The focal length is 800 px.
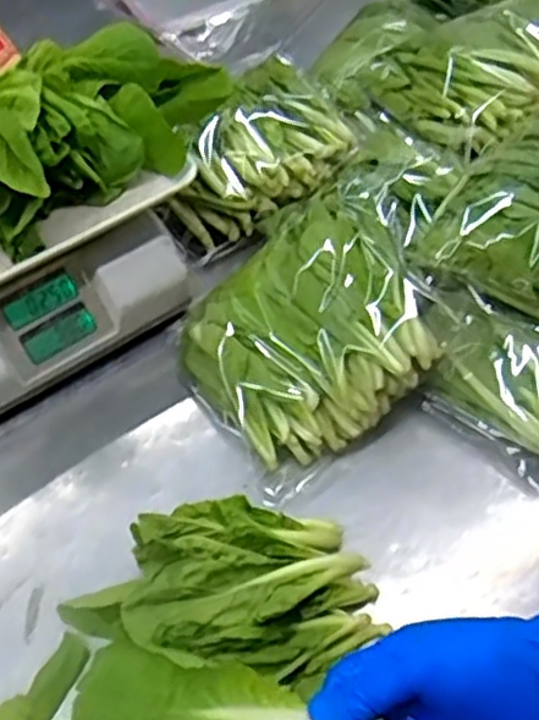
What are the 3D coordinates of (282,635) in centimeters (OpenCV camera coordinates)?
(1.0, 17.2, 50.6)

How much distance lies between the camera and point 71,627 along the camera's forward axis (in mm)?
544

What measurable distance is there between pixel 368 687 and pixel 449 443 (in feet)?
0.886

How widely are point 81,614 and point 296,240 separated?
31.8 cm

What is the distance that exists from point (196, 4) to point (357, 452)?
66.0 cm

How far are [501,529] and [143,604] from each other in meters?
0.265

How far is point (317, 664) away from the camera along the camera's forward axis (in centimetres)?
52.0

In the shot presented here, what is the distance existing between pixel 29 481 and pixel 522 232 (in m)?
0.415

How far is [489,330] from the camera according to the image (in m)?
0.597

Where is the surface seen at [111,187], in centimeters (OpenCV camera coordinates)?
(-12.3, -13.7, 63.6)

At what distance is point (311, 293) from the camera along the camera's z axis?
60.9 centimetres

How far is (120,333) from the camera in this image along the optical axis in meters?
0.664

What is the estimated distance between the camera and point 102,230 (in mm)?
616

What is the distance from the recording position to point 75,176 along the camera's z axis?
60.5 cm

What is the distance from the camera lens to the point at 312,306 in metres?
0.605

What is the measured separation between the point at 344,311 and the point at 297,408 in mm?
82

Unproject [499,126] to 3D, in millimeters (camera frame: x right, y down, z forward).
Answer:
(202, -205, 687)

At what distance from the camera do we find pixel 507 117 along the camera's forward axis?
2.247 feet

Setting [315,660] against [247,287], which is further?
[247,287]
